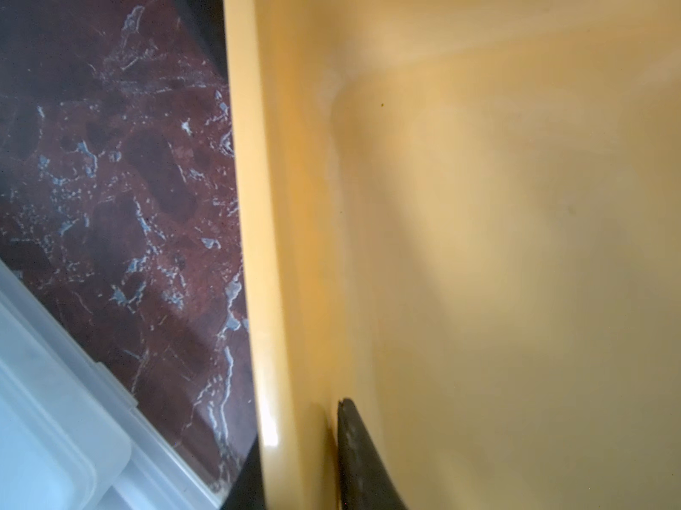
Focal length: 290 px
- distance from camera to the spot at (470, 385), in mm? Leave out the unit.
= 123
- From the camera's point of view, is the spot at (212, 207) more than 300 millimeters away? Answer yes or no.
= No
- Say the depth of the spot at (619, 202). Answer in mm. Leave out the unit.
= 134
- Check if the spot at (412, 352) is closer to camera than the spot at (71, 446). Answer yes or no.
= No
